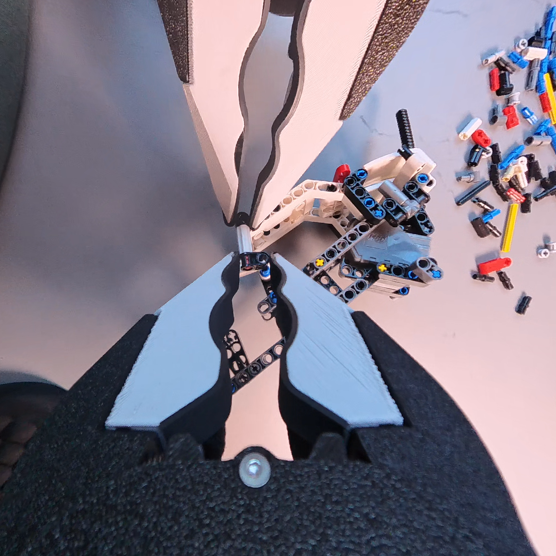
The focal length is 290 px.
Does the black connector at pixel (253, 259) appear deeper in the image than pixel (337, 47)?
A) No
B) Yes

B

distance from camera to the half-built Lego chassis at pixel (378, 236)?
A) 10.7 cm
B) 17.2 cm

B

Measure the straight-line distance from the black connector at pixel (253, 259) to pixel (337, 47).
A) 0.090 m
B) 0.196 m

A

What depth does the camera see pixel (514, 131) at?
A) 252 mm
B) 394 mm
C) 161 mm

A

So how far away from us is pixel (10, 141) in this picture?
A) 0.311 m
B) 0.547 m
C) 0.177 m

C

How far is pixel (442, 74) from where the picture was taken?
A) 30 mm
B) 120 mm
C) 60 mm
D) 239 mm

D

